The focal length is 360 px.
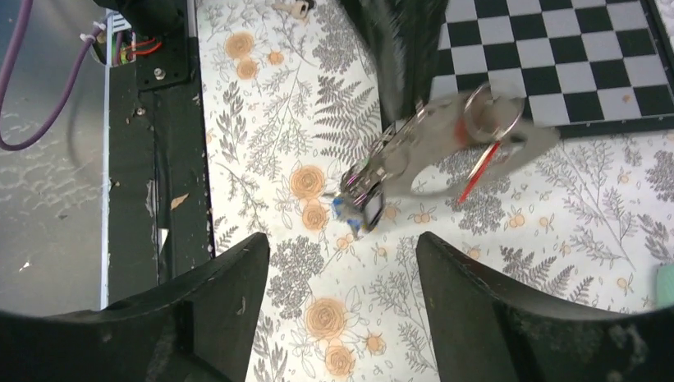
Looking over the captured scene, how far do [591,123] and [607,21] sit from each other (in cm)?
13.1

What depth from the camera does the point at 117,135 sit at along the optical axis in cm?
44.8

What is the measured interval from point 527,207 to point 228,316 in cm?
35.1

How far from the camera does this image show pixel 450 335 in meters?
0.10

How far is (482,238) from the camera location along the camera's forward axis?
36.1 cm

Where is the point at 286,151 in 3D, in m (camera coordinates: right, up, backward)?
(-0.058, 0.046, -0.417)

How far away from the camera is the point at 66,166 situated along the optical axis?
44.6 cm

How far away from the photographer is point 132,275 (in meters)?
0.39

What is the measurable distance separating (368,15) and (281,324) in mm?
306

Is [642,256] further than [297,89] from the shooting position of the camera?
No

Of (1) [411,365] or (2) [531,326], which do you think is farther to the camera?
(1) [411,365]

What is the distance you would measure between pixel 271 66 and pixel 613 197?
0.41m

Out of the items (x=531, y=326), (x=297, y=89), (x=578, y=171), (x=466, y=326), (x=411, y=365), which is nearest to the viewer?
(x=531, y=326)

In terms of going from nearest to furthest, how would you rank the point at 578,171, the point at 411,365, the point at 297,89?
the point at 411,365 → the point at 578,171 → the point at 297,89

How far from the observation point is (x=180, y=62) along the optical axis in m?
0.46

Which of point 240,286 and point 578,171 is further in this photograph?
point 578,171

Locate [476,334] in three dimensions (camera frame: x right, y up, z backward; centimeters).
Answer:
(3.3, -3.4, -8.2)

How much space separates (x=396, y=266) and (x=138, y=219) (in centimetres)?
29.7

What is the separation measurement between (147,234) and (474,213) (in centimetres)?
36.3

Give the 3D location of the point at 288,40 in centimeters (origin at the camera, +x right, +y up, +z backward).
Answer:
(-6.3, 19.4, -46.2)

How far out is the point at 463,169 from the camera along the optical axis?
15.14 inches

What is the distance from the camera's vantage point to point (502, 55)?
395 millimetres

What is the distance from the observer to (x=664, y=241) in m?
0.34
